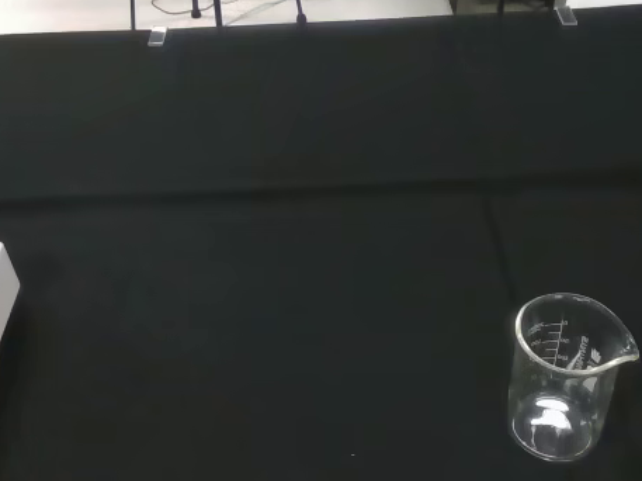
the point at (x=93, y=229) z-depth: 77.4 centimeters.
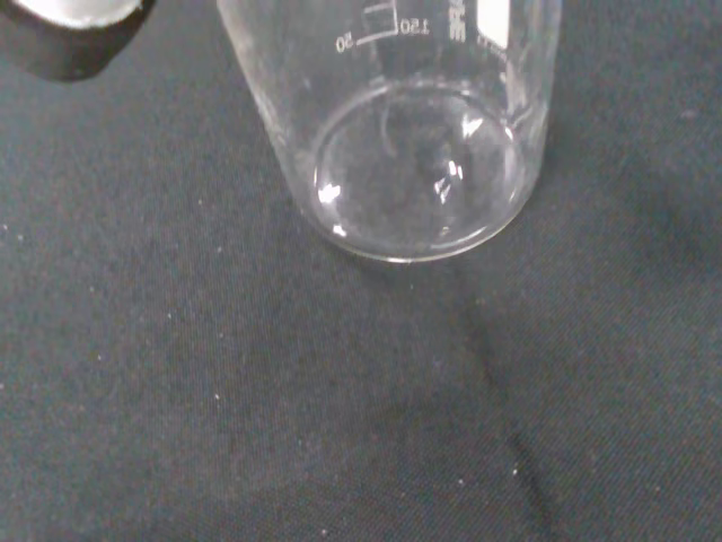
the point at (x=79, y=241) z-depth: 18.2 centimeters.
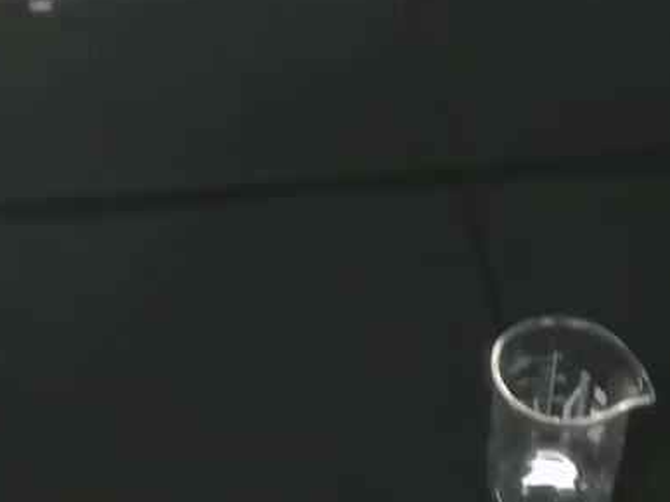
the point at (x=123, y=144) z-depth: 80.9 centimeters.
